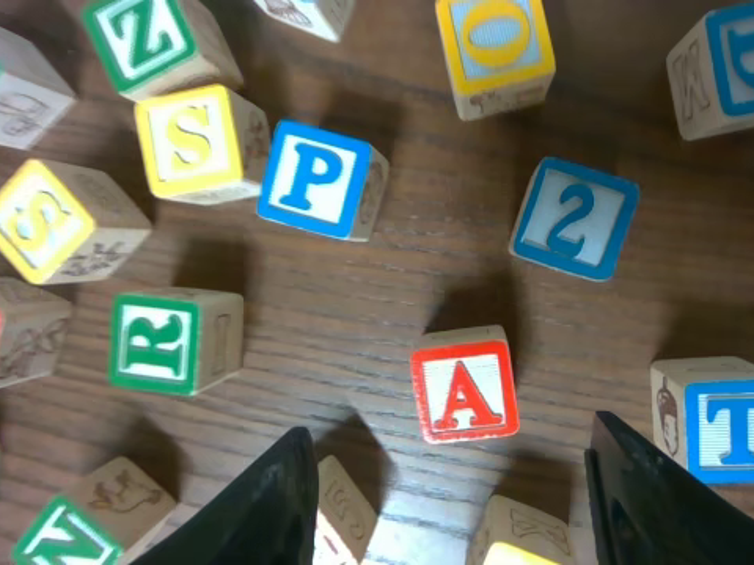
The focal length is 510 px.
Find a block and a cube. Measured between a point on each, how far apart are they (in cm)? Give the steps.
Block: at (578, 204), depth ≈ 14.6 cm
Cube: at (327, 170), depth ≈ 15.2 cm
Gap across the image ≈ 7.4 cm
Depth gap = 15.2 - 14.6 = 0.6 cm
Distance = √(gap across the image² + depth gap²) = √(7.4² + 0.6²) = 7.4 cm
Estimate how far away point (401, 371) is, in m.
0.18
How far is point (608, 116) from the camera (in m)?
0.17
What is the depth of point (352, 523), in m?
0.17
